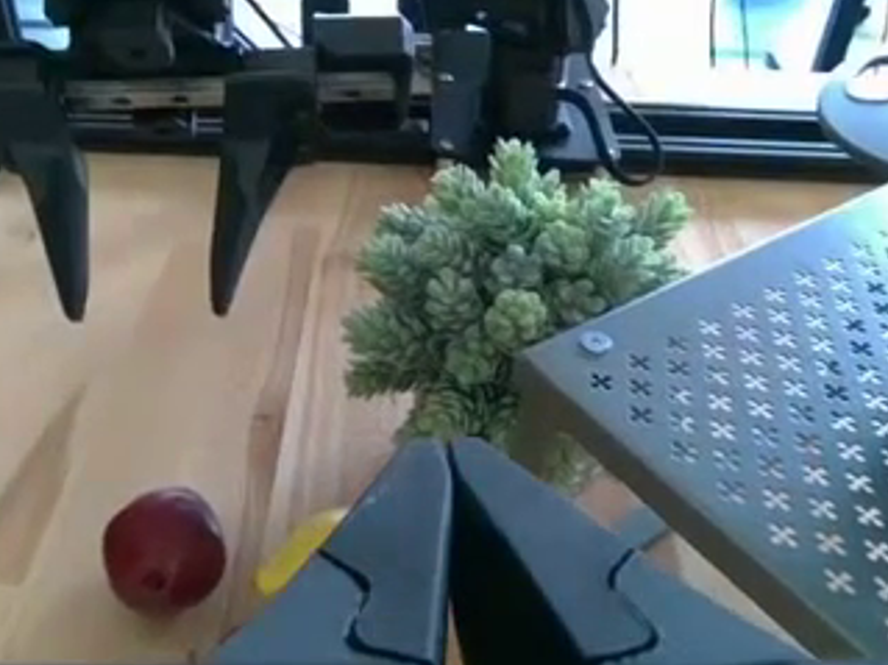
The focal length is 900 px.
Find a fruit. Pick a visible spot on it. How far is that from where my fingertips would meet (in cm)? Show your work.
Where the fingertips would meet: pixel (459, 469), depth ≈ 10.9 cm
Fruit: pixel (165, 555), depth ≈ 32.9 cm
Ahead = object depth − fingertip depth = 32.9 − 10.9 = 22.0 cm
Right of the fingertips ≈ -8.6 cm
Down from the fingertips ≈ 6.9 cm
Straight-line distance = √(ahead² + right² + down²) = √(22.0² + (-8.6)² + 6.9²) = 24.6 cm
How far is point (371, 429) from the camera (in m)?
0.43
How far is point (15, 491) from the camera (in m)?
0.40
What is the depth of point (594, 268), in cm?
31.3
